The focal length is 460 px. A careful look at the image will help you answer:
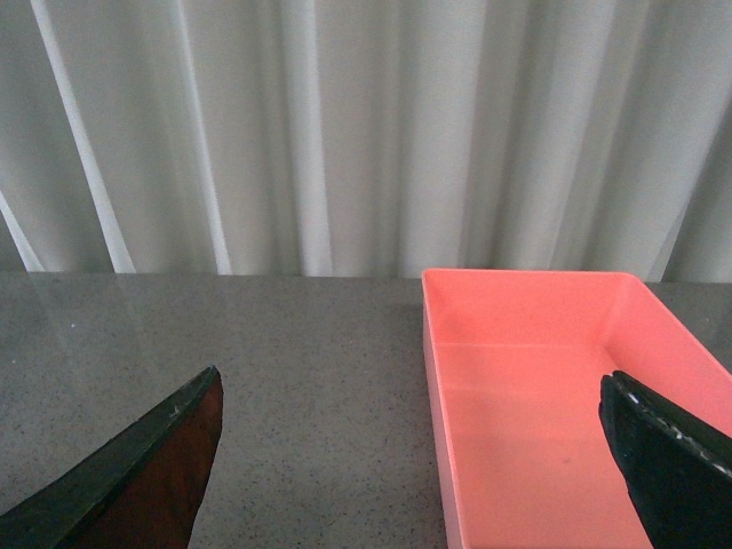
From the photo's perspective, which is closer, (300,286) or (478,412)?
(478,412)

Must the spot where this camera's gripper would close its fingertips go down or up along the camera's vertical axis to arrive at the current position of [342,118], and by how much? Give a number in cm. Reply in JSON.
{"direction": "up", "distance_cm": 23.1}

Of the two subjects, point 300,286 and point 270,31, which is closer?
point 270,31

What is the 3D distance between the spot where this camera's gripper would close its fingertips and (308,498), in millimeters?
335

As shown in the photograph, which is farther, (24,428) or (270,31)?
(270,31)

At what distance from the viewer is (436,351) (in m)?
0.402

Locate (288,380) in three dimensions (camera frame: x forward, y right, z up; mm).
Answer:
(511, -87, -112)

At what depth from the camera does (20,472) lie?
0.410m

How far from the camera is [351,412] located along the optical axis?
46.9cm

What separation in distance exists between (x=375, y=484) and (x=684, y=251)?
1.964 ft

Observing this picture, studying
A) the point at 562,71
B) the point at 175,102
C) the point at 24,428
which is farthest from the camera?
the point at 175,102

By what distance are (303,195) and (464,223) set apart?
237mm

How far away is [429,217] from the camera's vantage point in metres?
0.662

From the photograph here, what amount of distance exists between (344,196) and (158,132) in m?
0.277

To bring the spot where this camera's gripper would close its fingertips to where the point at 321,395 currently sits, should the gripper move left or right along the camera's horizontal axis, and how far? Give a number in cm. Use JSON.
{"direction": "left", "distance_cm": 5.6}

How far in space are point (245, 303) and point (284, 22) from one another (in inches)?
14.41

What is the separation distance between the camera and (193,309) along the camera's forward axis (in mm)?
630

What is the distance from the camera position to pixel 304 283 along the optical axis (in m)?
0.689

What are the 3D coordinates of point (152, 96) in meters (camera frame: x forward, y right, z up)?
(0.611, -0.289, 0.248)

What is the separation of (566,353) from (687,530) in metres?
0.505

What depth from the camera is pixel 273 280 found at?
2.284ft

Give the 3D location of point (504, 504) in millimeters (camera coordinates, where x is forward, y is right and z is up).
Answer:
(377, 115, -187)

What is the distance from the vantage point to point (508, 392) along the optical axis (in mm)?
489

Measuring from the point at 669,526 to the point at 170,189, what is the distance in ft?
2.368

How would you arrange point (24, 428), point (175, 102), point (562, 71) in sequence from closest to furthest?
point (24, 428) < point (562, 71) < point (175, 102)

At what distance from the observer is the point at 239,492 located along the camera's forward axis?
392mm

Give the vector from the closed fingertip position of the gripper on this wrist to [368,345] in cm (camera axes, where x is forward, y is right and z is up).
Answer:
(46.1, -0.5, -5.8)
